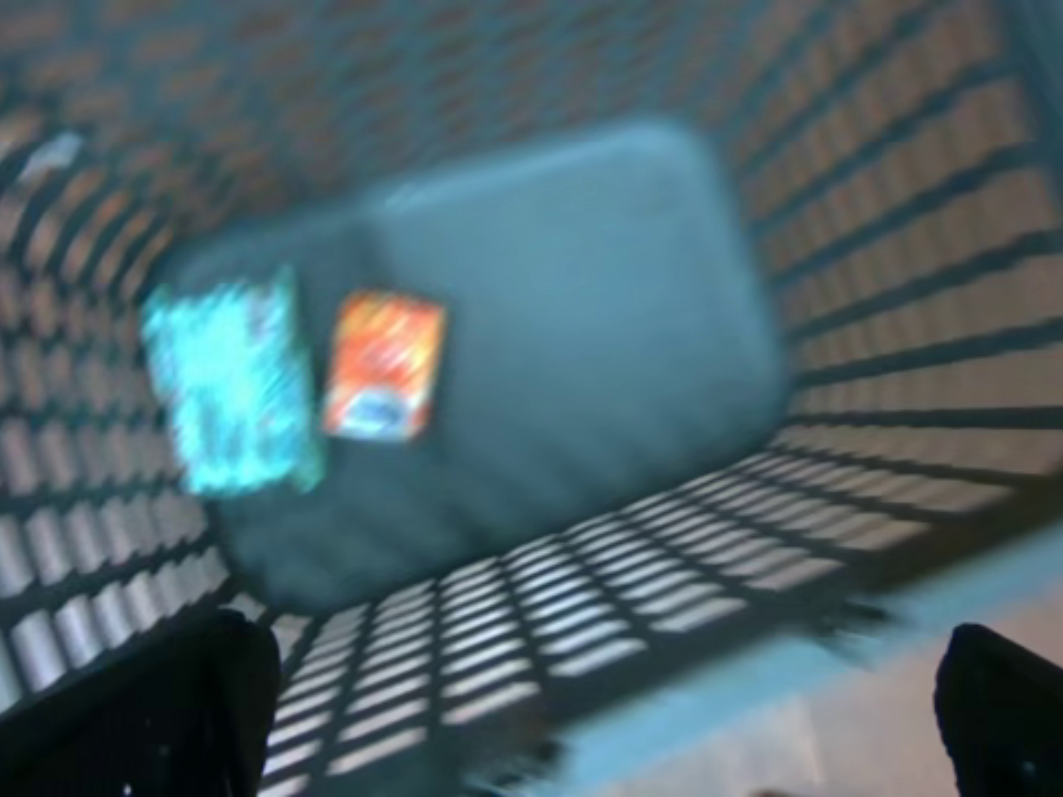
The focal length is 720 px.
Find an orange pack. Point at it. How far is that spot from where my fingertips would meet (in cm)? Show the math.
Where the fingertips would meet: at (593, 656), depth ≈ 9.5 cm
Orange pack: at (388, 324), depth ≈ 40.5 cm
Ahead = object depth - fingertip depth = 40.5 - 9.5 = 31.0 cm
Right of the fingertips ≈ -11.9 cm
Down from the fingertips ≈ -7.7 cm
Straight-line distance = √(ahead² + right² + down²) = √(31.0² + (-11.9)² + (-7.7)²) = 34.1 cm
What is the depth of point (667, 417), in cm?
45.0
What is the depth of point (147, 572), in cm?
31.9
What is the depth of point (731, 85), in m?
0.40
